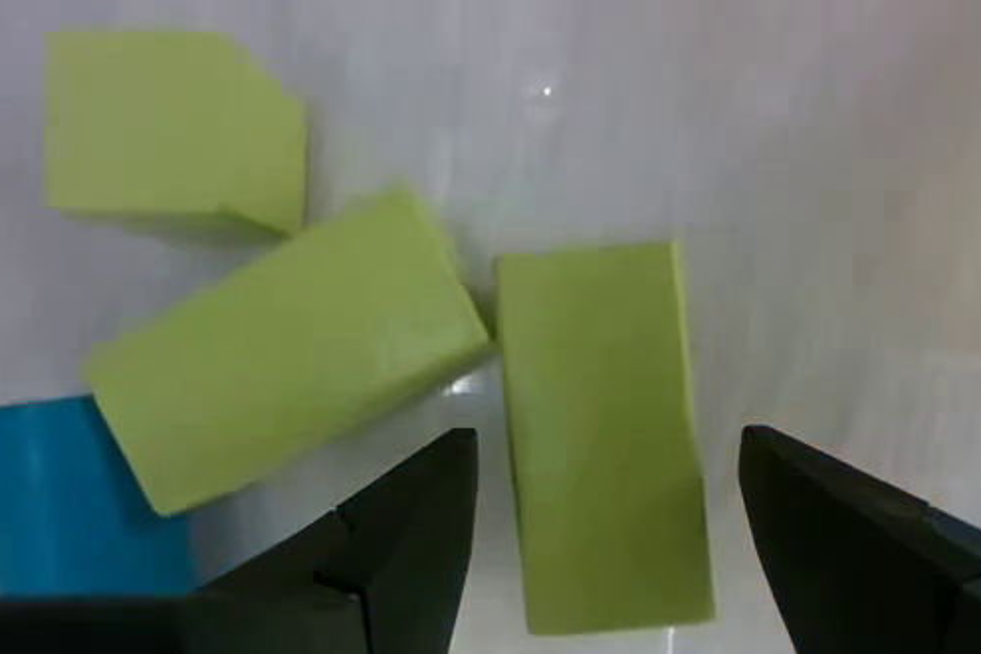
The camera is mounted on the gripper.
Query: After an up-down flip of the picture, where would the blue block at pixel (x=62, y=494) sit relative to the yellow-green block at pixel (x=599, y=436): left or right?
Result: left
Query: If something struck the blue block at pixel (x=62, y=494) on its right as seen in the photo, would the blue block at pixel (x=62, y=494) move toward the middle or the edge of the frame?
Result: the edge
